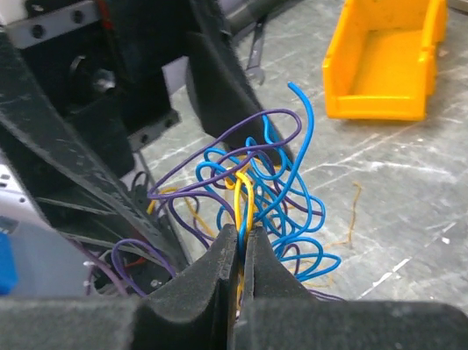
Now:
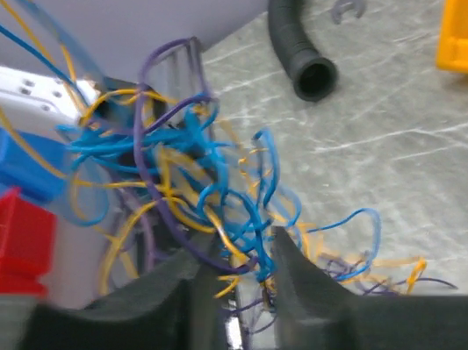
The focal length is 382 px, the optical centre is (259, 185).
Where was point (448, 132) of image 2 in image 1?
[346, 162]
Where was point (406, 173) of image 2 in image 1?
[325, 197]
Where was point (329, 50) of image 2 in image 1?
hidden
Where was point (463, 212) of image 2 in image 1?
[369, 216]
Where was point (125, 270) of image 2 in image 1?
hidden
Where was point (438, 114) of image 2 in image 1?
[336, 150]
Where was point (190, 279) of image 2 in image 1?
on the gripper
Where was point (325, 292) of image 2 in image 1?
on the gripper
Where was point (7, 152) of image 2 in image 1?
out of view
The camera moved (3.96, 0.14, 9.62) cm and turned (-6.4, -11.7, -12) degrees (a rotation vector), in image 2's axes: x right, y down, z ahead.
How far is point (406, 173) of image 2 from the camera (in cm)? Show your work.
In image 1: (325, 197)
Lens distortion: small
Corrected for the turn = (325, 197) rotated by (6.4, 11.7, 12) degrees = (409, 177)
Shift in y = 177 − 173 = 4 px, too small to triangulate
Depth ≈ 35.3 cm
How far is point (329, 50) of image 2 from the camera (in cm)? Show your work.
In image 1: hidden, so can't triangulate
Depth ≈ 48.5 cm
